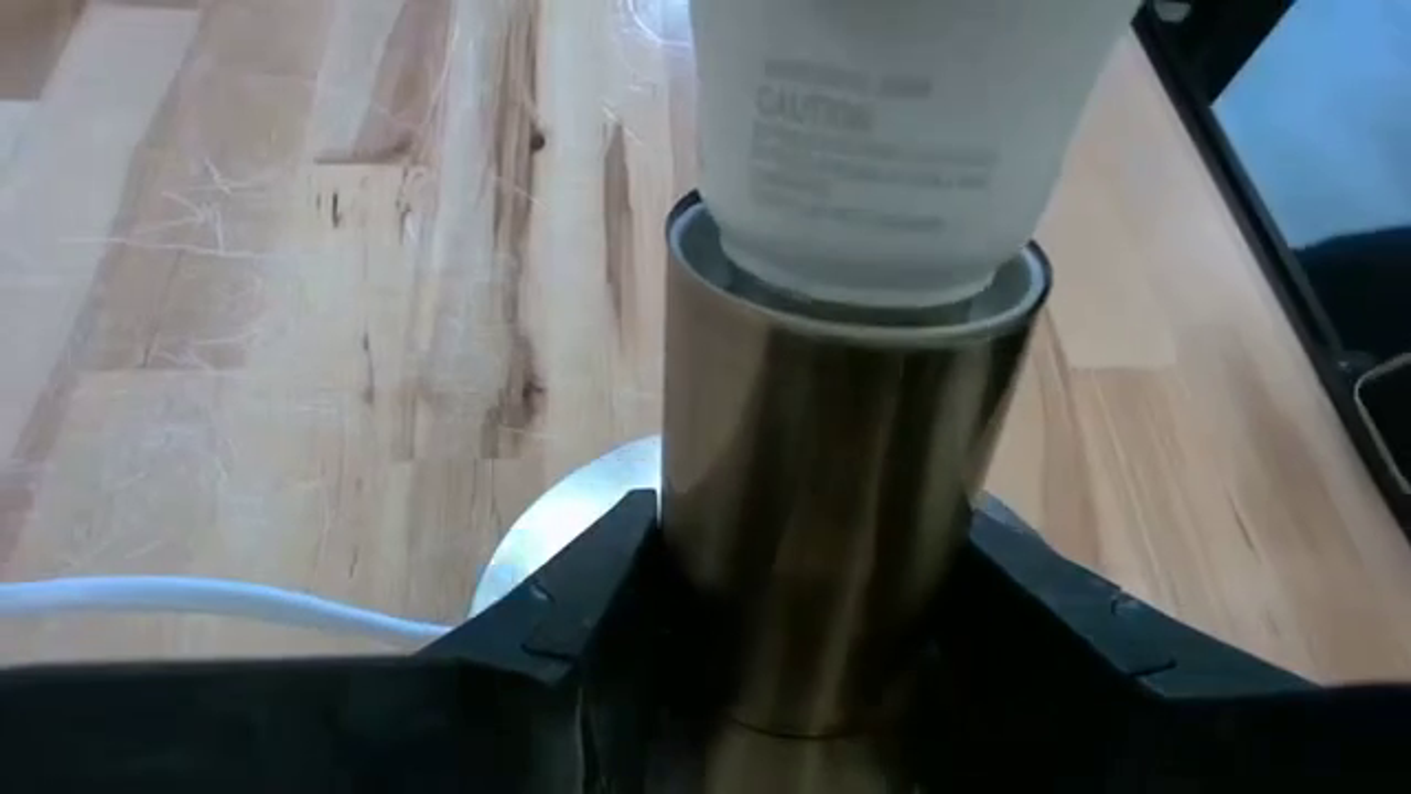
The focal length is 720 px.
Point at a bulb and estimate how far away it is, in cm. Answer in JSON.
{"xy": [894, 106], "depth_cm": 5.0}
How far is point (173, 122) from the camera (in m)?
0.248
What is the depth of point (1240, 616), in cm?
20.8
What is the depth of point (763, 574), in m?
0.076
